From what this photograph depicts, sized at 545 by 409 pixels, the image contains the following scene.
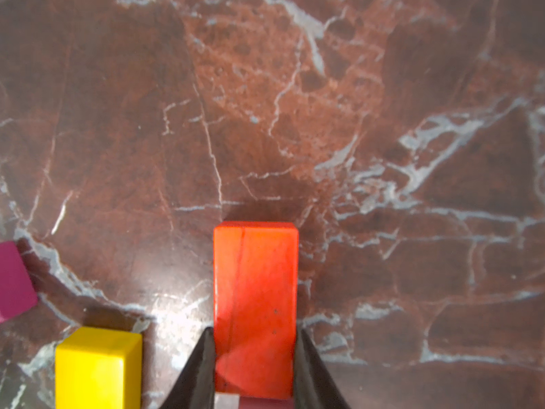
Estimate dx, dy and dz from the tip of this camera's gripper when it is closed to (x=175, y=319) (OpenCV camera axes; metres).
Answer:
(-0.034, -0.004, 0.002)

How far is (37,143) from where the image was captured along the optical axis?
0.294 feet

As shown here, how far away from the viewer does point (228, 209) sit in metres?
0.094

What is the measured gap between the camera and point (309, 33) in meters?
0.090

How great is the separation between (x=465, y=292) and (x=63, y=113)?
0.585ft

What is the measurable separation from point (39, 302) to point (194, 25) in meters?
0.131

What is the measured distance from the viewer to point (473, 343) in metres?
0.101

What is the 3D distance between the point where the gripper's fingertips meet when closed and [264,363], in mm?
13

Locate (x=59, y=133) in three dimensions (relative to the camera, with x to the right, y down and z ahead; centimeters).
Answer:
(-9.1, -2.8, 9.0)

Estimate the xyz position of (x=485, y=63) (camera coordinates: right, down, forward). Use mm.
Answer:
(78, -48, 92)

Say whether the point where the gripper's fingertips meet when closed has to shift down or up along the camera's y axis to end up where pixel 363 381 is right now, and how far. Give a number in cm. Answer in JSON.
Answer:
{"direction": "down", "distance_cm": 1.9}

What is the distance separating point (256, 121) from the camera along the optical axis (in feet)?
0.300

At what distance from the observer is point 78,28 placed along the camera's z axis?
0.087 metres

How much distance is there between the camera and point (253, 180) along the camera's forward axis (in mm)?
93

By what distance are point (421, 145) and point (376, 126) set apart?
19 millimetres

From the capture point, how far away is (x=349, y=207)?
9.5 cm

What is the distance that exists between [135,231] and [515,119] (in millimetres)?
154

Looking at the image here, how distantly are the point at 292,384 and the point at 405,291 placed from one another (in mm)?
56

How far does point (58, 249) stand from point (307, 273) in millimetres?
109

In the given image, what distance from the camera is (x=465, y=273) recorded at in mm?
98

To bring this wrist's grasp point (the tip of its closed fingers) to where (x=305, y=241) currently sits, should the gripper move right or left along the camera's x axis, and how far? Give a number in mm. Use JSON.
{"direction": "right", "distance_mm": 21}

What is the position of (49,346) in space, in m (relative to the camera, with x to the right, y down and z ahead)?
(-0.103, 0.061, 0.097)
